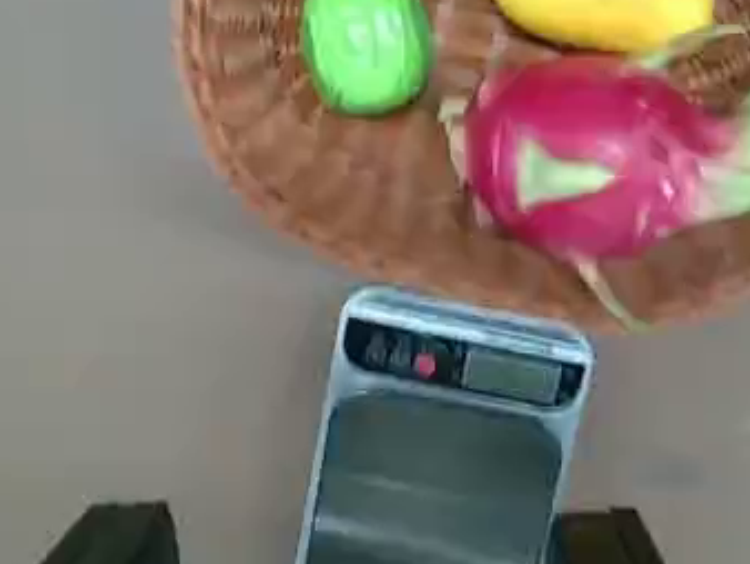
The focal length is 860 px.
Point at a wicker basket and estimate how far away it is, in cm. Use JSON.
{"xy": [265, 5], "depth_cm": 46.6}
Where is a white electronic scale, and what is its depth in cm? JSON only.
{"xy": [442, 465], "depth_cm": 50.7}
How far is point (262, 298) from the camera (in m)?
0.52
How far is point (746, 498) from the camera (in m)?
0.53
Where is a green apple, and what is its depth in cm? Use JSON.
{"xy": [367, 36], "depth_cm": 40.7}
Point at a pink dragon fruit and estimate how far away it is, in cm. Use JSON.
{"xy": [595, 158], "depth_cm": 37.0}
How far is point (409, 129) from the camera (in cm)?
48.3
